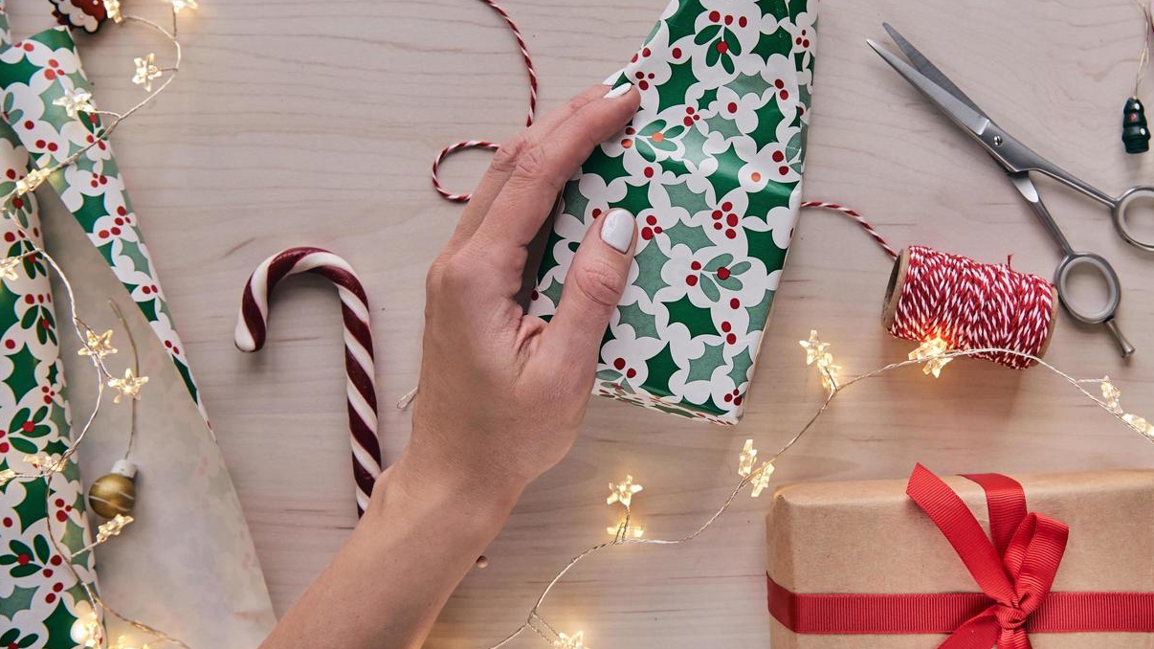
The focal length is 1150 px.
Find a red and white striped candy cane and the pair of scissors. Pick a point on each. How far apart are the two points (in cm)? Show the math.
Red and white striped candy cane: pixel (351, 345), depth ≈ 47.3 cm
Pair of scissors: pixel (1029, 190), depth ≈ 47.4 cm
Offset across the image ≈ 28.5 cm
Depth offset = 47.4 - 47.3 = 0.1 cm
Total distance = √(offset across the image² + depth offset²) = √(28.5² + 0.1²) = 28.5 cm
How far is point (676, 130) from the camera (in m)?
0.444
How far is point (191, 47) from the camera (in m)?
0.494
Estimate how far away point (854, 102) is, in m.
0.484
